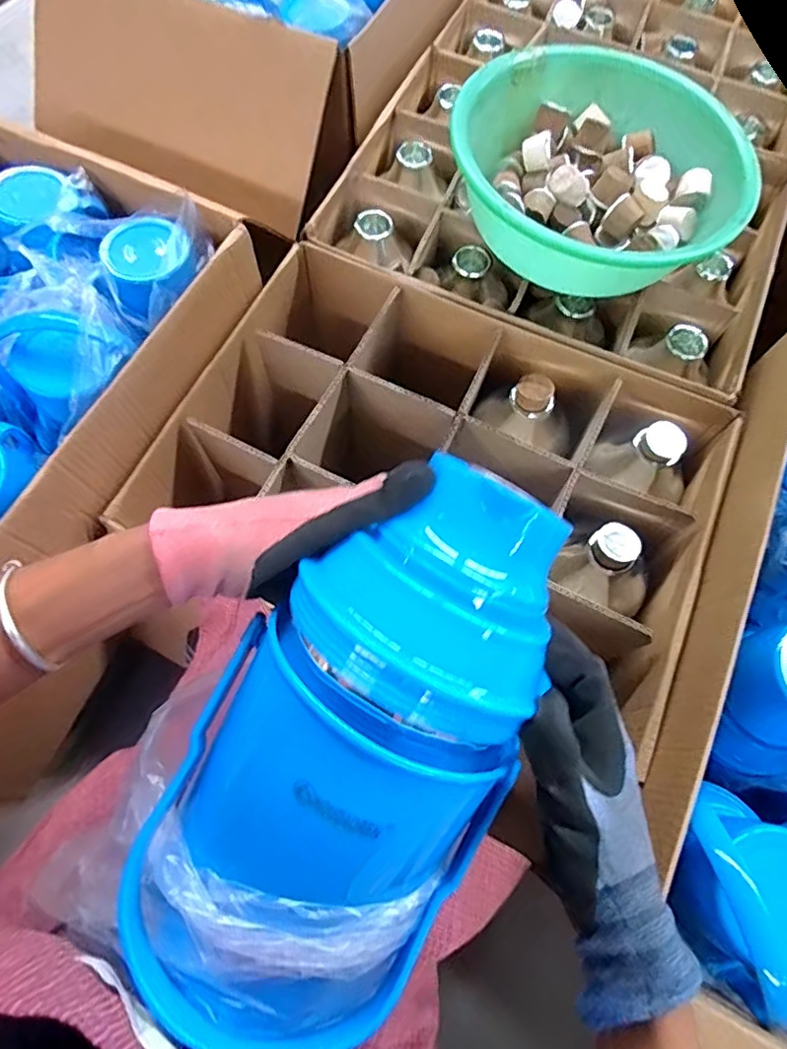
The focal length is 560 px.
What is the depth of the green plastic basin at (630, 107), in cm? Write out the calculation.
Endpoints: (457, 169), (761, 169)
True size ≈ 39.0 cm
Size in the image = 761 - 457 = 304 px
Depth = focal length * true size / size in the image = 560 * 39.0 / 304 = 71.8 cm
